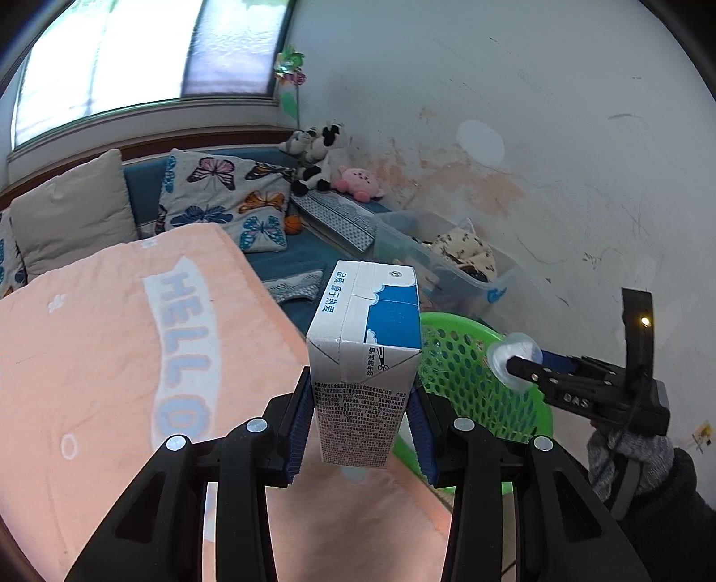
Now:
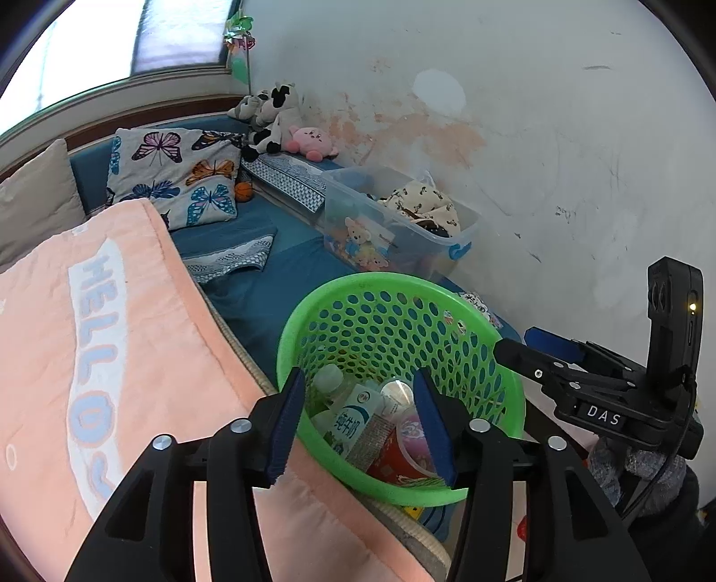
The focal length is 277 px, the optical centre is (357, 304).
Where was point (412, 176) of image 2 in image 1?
[454, 222]
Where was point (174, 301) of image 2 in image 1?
[267, 324]
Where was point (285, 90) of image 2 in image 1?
[335, 129]
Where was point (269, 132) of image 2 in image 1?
[319, 170]
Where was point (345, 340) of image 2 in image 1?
hidden
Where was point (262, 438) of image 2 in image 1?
on the gripper
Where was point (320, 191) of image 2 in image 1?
[369, 231]
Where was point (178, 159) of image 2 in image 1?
[231, 187]
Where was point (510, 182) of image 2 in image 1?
[543, 230]
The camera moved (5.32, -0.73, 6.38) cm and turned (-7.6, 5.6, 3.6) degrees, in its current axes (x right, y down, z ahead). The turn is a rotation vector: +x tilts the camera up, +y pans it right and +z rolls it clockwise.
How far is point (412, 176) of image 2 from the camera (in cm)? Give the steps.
Same point in image 1: (454, 222)
Lens distortion: too large to triangulate
Depth ≈ 87.1 cm
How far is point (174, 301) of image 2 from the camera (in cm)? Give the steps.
Same point in image 1: (267, 324)
Lens distortion: too large to triangulate
Depth ≈ 24.5 cm
